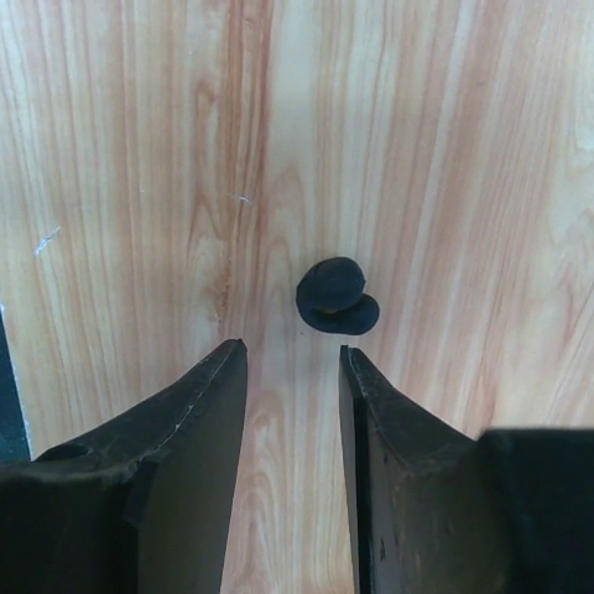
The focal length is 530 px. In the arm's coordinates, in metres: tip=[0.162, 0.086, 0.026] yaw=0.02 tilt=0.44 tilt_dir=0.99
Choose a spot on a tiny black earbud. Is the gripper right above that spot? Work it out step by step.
Tiny black earbud: pixel (337, 308)
Going straight down, the gripper lands at: (277, 324)
Error right in the image ≈ 0.017 m
Error up in the image ≈ 0.008 m
Image right, in the arm's axes = (cos(yaw), sin(yaw)) = (cos(0.02), sin(0.02)) = (1.000, 0.020)
Image up, in the arm's axes = (-sin(yaw), cos(yaw)) = (-0.020, 1.000)
Move = error right × image right + error up × image up = 0.017 × (1.000, 0.020) + 0.008 × (-0.020, 1.000) = (0.017, 0.008) m
Goal = tip + move = (0.162, 0.086) + (0.017, 0.008) = (0.179, 0.094) m
Distance to move = √(0.017² + 0.008²) = 0.019 m
Lined up (within 0.02 m)? 0.019 < 0.02, so yes
